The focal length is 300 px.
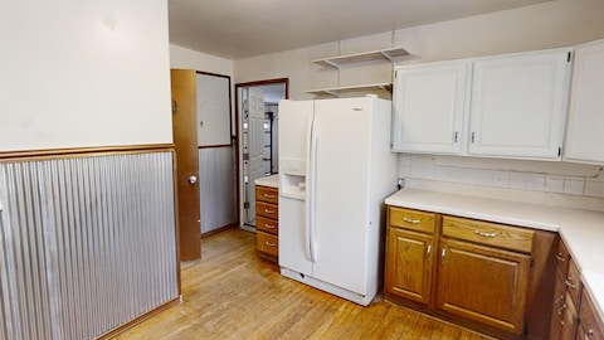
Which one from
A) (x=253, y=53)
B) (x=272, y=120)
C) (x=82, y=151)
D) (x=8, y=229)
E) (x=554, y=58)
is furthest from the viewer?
(x=272, y=120)

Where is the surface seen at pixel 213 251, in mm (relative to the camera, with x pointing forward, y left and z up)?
(3507, 1050, -937)

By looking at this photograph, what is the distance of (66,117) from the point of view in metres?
1.71

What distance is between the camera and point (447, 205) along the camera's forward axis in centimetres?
233

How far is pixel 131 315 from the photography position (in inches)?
85.0

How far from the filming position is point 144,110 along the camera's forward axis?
211cm

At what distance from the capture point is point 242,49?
11.6 ft

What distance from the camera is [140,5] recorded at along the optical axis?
1.99 meters

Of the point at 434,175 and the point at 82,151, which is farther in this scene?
the point at 434,175

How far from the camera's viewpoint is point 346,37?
3.12 m

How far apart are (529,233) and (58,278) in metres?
2.88

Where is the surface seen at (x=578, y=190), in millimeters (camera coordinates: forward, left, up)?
(2351, -1972, -141)

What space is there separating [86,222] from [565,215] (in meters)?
3.12

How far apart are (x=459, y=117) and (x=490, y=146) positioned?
30cm

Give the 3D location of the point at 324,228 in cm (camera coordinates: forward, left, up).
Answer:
(267, -17, -50)

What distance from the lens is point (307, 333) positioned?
2240mm

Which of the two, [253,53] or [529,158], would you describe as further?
[253,53]

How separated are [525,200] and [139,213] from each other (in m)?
2.94

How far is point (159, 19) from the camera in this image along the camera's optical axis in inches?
83.0

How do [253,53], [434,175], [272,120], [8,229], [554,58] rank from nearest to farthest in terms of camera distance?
[8,229]
[554,58]
[434,175]
[253,53]
[272,120]

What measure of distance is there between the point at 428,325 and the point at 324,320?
77 centimetres

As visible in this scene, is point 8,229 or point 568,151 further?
point 568,151

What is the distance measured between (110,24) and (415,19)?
7.81 feet
